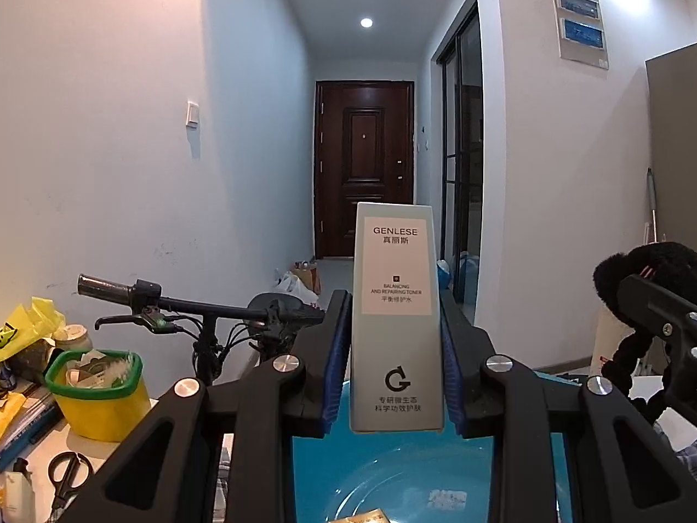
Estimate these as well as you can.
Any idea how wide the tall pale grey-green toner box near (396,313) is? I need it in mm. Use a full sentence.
The estimated width of the tall pale grey-green toner box near (396,313) is 27 millimeters.
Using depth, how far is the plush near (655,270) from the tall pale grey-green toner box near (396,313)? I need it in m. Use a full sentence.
Going straight from the plush near (655,270) to the tall pale grey-green toner box near (396,313) covers 0.114 meters.
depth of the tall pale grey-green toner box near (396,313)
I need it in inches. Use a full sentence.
The tall pale grey-green toner box near (396,313) has a depth from the camera of 3.9 inches.
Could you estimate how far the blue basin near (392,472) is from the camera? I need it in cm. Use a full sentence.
Measured from the camera, the blue basin near (392,472) is 27.2 centimeters away.
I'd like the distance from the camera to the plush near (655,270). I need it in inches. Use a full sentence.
The camera sees the plush near (655,270) at a depth of 4.4 inches.
